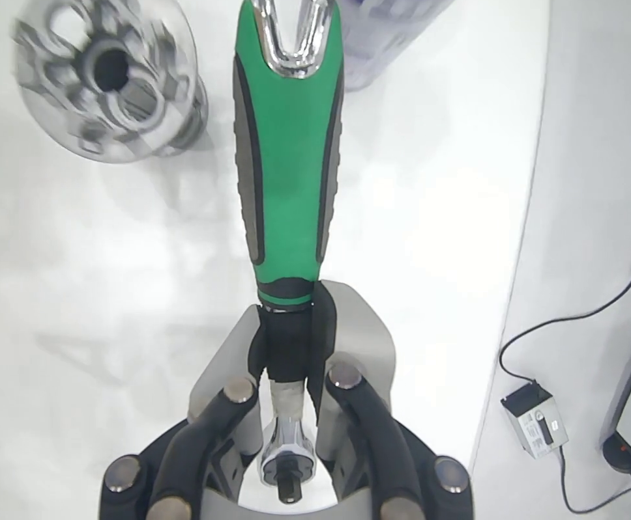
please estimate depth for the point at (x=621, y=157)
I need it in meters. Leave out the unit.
0.834
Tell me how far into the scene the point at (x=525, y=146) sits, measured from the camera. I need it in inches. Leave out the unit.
7.1
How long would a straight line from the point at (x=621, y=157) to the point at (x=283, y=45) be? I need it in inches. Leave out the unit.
44.8
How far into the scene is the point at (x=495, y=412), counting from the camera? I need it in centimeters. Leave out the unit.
96.0
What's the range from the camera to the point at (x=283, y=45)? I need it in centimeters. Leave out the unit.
7.5
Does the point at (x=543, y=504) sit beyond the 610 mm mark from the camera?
yes
